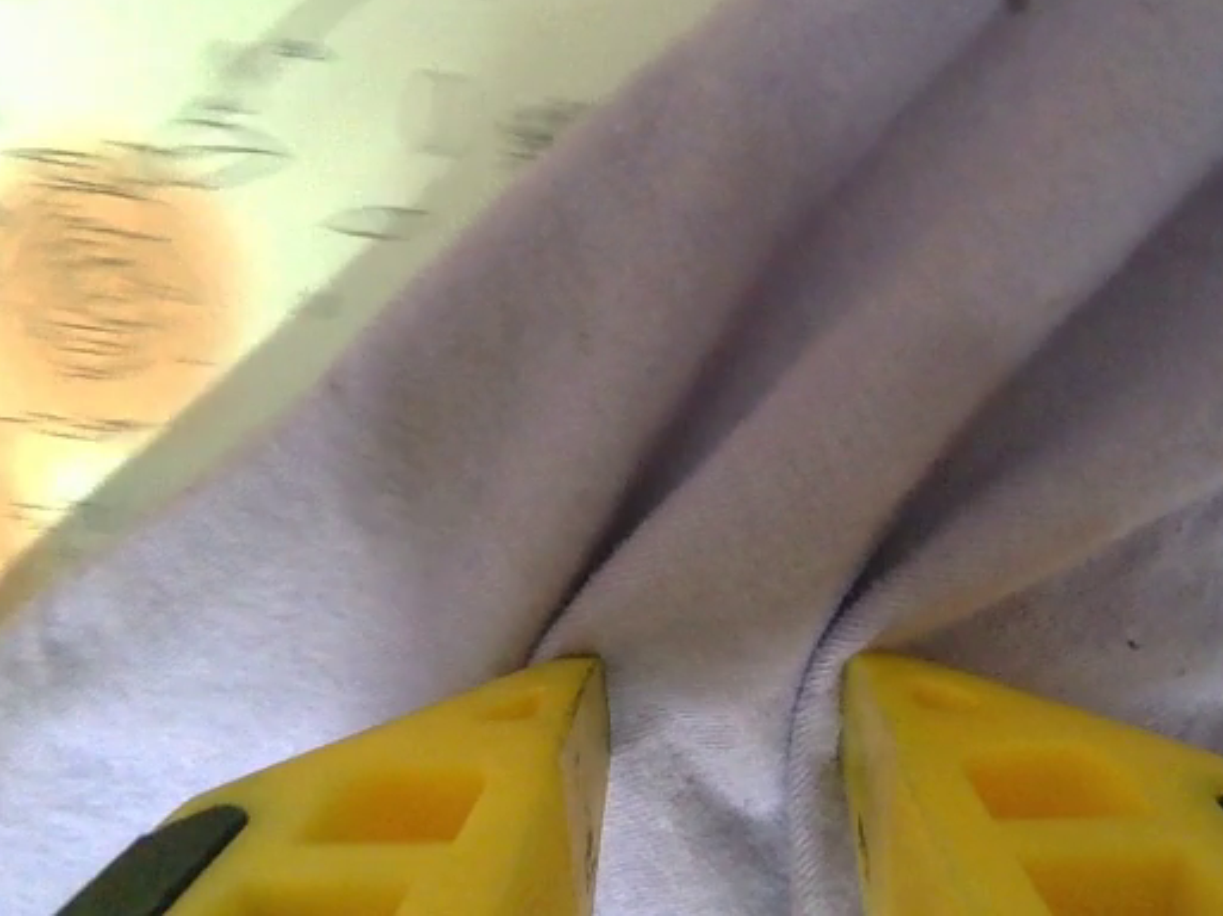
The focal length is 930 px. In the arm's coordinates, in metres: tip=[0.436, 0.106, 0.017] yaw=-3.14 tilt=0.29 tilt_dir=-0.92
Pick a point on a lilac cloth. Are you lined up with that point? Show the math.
Lilac cloth: at (1009, 337)
Going straight down, the gripper lands at: (728, 684)
Error right in the image: about 0.026 m
Error up in the image: about 0.036 m
Image right, in the arm's axes = (cos(yaw), sin(yaw)) = (cos(-3.14), sin(-3.14)) = (-1.000, -0.002)
Image up, in the arm's axes = (-sin(yaw), cos(yaw)) = (0.002, -1.000)
Move = error right * image right + error up * image up = 0.026 * (-1.000, -0.002) + 0.036 * (0.002, -1.000) = (-0.026, -0.036) m
Goal = tip + move = (0.436, 0.106) + (-0.026, -0.036) = (0.410, 0.070) m
Length of the move = sqrt((-0.026)^2 + (-0.036)^2) = 0.044 m
Lined up (within 0.02 m)? 0.044 >= 0.02, so no
